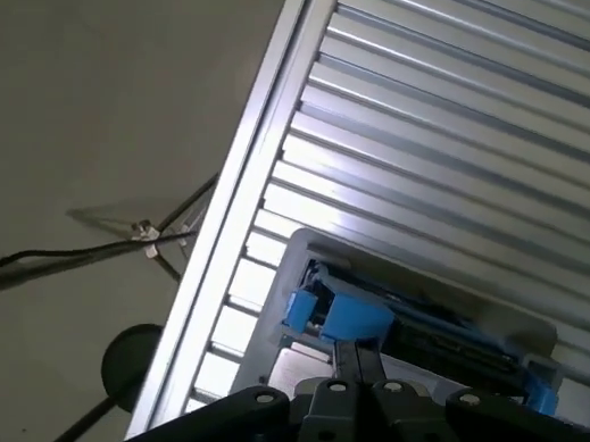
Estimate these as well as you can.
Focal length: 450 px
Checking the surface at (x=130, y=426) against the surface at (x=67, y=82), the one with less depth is the surface at (x=130, y=426).
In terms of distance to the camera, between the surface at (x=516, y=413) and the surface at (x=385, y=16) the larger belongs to the surface at (x=385, y=16).
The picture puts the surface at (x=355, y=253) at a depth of 34 cm.
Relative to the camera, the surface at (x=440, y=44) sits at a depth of 34 cm.
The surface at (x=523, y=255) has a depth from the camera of 33 cm.
